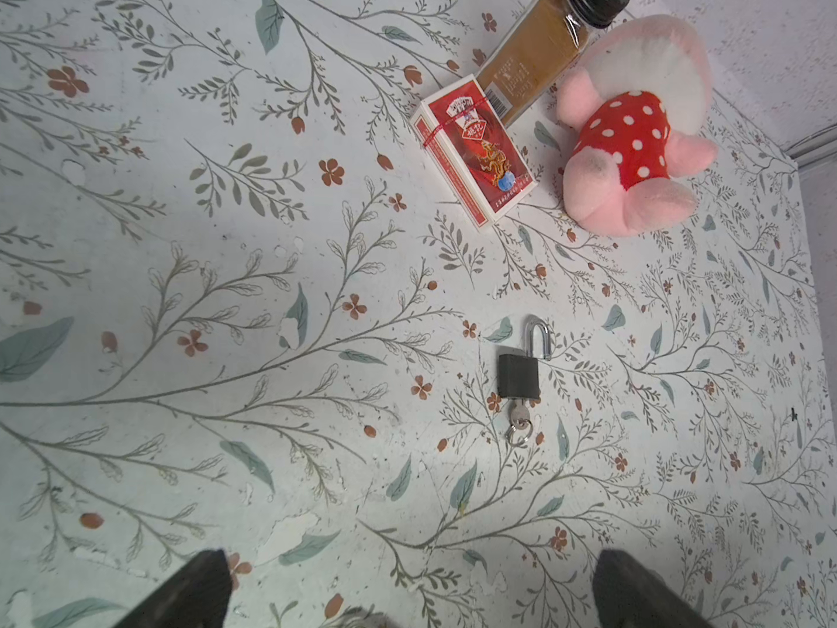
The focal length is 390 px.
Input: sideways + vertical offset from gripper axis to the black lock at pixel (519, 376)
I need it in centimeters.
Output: Right: 7.6 cm and down: 5.0 cm.
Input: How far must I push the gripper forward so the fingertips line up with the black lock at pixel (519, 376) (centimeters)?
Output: 17.1 cm.
